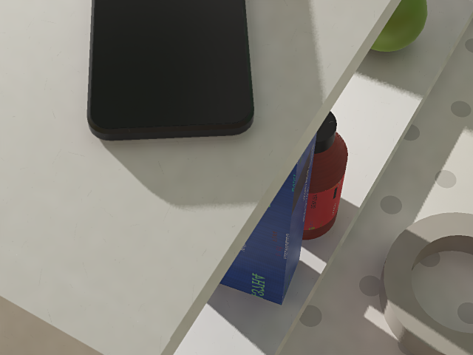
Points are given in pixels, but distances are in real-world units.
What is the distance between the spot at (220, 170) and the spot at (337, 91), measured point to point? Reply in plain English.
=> Looks like 7.6 cm.
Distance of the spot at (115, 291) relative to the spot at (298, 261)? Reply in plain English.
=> roughly 30.1 cm
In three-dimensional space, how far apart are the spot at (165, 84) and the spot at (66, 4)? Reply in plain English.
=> 7.8 cm or so.
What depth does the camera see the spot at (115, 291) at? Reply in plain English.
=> 35.7 cm.
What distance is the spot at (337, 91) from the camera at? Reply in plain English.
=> Roughly 42.4 cm.
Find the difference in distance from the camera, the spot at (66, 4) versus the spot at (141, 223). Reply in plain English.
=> Estimated 6.7 cm.
